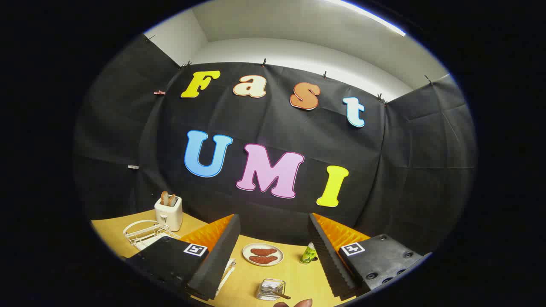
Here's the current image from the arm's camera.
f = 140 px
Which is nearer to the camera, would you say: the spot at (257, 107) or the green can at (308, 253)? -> The green can at (308, 253)
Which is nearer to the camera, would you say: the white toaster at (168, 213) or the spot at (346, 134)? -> The white toaster at (168, 213)
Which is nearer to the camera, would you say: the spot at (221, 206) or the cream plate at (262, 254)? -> The cream plate at (262, 254)
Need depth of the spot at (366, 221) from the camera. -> Approximately 77.7 cm
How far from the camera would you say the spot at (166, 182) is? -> Approximately 76.9 cm
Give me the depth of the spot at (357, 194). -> Approximately 82.8 cm
